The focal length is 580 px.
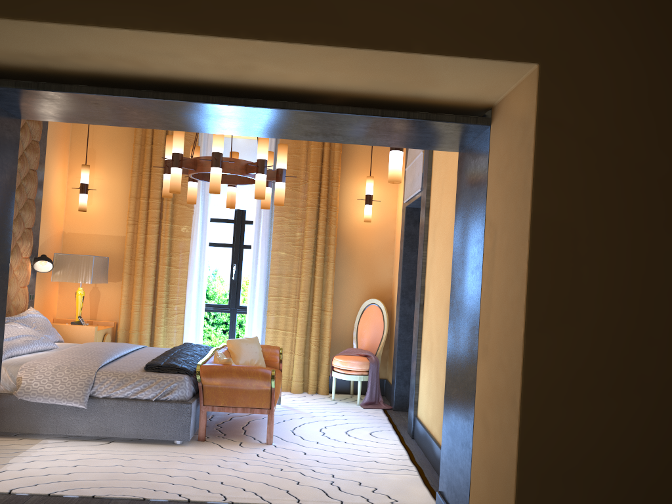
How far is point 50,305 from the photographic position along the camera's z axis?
658 centimetres

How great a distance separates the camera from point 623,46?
2.21 m

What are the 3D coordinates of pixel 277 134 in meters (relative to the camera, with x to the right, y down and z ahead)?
(-0.32, -0.71, 3.17)

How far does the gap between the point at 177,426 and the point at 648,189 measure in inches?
140

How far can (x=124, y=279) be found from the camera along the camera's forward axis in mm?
6617

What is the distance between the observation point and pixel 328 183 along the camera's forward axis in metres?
6.80

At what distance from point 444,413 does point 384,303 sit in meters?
3.73

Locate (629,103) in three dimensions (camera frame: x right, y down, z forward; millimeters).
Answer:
(1115, -611, 2209)

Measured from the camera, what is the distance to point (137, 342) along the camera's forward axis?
6612 mm

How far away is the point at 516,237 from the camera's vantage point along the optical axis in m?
2.31

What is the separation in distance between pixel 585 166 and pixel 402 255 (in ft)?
13.1

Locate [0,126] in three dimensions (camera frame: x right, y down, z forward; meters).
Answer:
(-1.73, -0.71, 3.00)

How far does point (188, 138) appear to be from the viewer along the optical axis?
265 inches

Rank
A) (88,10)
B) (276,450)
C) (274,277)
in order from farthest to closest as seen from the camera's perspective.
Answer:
(274,277) → (276,450) → (88,10)

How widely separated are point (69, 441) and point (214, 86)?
3046 millimetres

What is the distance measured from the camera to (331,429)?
17.0 ft

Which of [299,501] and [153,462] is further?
[153,462]

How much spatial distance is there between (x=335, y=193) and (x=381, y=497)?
12.8 ft

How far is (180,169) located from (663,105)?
3.48 m

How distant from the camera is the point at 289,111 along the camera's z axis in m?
2.73

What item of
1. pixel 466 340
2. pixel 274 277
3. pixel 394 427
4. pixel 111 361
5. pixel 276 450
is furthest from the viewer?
pixel 274 277

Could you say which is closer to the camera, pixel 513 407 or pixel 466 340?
pixel 513 407

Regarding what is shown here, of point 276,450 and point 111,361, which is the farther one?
point 111,361
